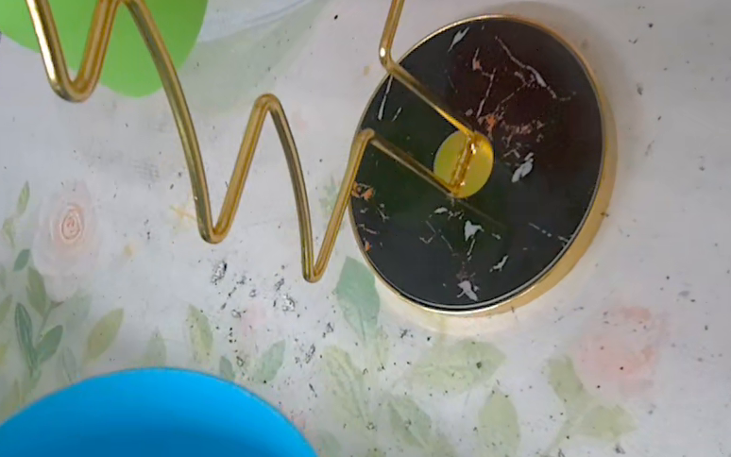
### Estimate depth: the spot at pixel (482, 170).
The spot at pixel (482, 170) sits 0.35 meters from the camera.

### Compare the depth of the spot at pixel (303, 101) and the spot at pixel (121, 115); which is closer to the camera?
Out of the spot at pixel (303, 101) and the spot at pixel (121, 115), closest to the camera is the spot at pixel (303, 101).

### What's the depth to the spot at pixel (567, 349)?
The spot at pixel (567, 349) lies at roughly 0.33 meters from the camera.

### How far does the spot at pixel (340, 414) lie from the point of view of this shot?
The depth of the spot at pixel (340, 414) is 0.39 meters.

### depth of the spot at pixel (552, 433)
In this image, the depth of the spot at pixel (552, 433) is roughly 0.32 meters.

### Please report the distance between the lens and the spot at pixel (642, 348).
The camera sees the spot at pixel (642, 348) at a depth of 0.31 meters.

### In the actual world, the spot at pixel (340, 414) is how far from the spot at pixel (121, 115)?
The spot at pixel (340, 414) and the spot at pixel (121, 115) sit about 0.32 meters from each other.

